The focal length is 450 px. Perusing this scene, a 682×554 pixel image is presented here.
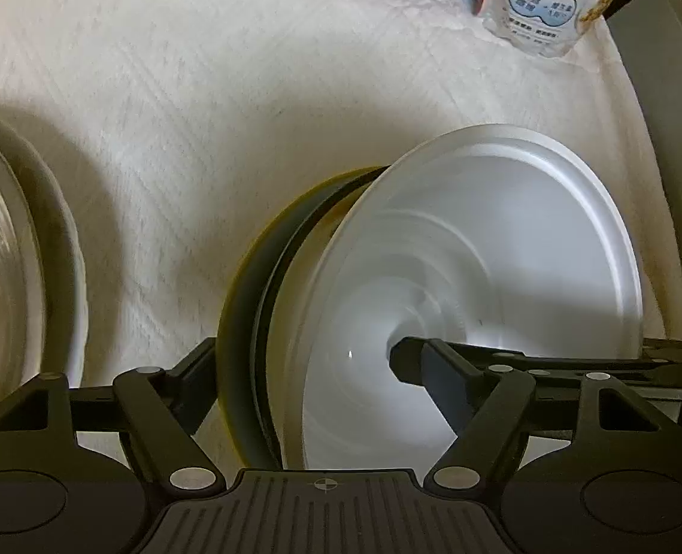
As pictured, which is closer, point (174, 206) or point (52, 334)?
point (52, 334)

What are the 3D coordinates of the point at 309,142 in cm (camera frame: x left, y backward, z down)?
(1.7, -23.9, -7.3)

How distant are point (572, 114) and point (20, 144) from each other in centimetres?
38.9

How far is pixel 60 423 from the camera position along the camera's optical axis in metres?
0.068

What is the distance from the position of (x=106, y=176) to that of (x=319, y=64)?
5.55 inches

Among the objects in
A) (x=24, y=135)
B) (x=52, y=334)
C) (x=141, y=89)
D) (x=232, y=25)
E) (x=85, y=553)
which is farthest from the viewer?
(x=232, y=25)

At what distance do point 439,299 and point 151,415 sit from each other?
129 millimetres

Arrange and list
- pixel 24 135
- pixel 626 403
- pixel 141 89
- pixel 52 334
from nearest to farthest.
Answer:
1. pixel 626 403
2. pixel 52 334
3. pixel 24 135
4. pixel 141 89

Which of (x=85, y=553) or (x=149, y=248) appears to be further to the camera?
(x=149, y=248)

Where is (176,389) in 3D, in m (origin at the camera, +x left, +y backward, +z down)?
(0.039, -0.101, 0.028)

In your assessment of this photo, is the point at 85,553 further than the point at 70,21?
No

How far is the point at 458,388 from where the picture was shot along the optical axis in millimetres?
107

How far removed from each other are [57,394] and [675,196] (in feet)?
1.401

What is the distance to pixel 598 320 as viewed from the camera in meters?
0.153

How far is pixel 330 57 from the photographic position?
0.833 ft

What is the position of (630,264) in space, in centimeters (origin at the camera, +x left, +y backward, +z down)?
(-10.9, -14.4, -0.3)

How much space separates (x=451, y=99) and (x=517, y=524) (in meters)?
0.284

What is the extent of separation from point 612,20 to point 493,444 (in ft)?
1.524

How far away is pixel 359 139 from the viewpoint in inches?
9.91

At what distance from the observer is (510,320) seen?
0.179 meters

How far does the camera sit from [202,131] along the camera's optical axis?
0.217 metres

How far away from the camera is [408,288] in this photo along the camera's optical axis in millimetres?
177

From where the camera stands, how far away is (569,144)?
321 mm
